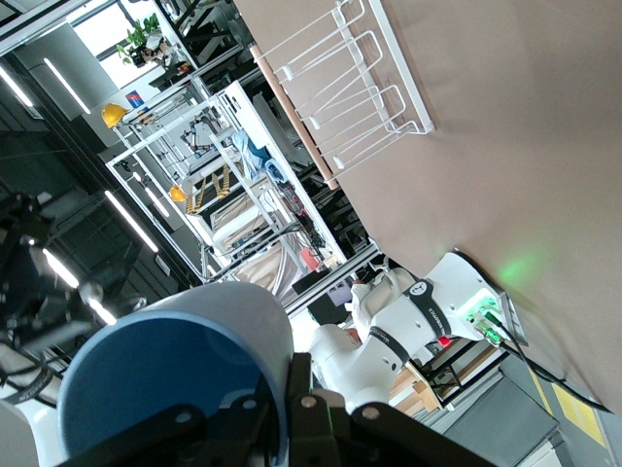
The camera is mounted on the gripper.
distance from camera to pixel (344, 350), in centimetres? 83.1 centimetres
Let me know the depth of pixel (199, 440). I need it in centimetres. 10.7 centimetres
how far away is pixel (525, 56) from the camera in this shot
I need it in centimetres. 37.7 centimetres
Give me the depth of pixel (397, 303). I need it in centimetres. 84.9 centimetres
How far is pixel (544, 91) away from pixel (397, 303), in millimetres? 557 millimetres
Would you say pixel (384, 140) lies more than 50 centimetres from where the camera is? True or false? True
